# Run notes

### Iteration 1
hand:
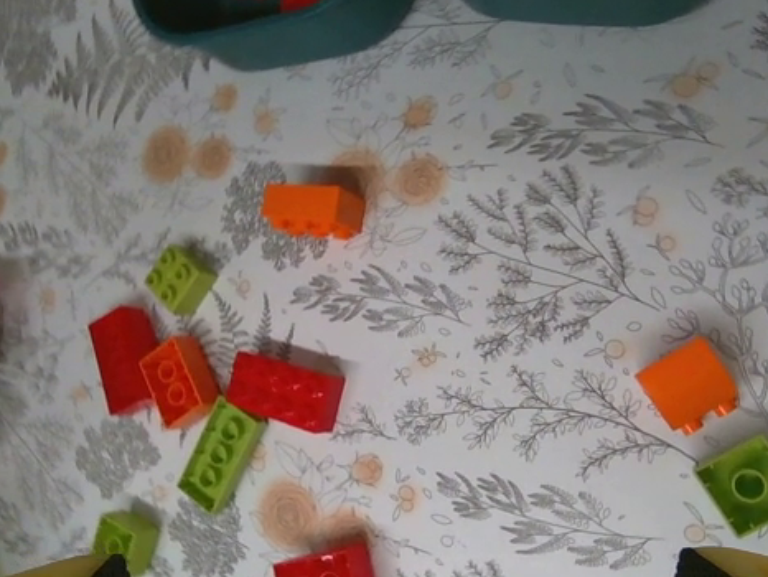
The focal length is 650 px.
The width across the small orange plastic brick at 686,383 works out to 3.2 cm.

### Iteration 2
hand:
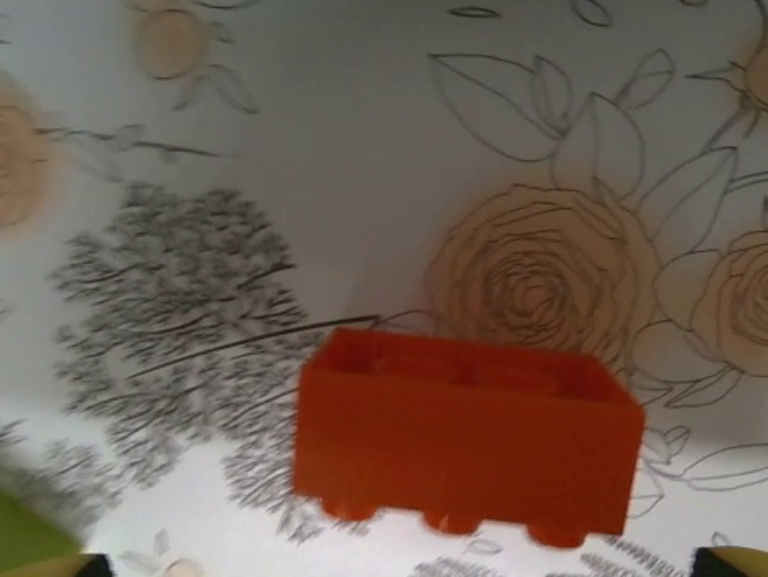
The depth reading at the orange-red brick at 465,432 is 8.7 cm.
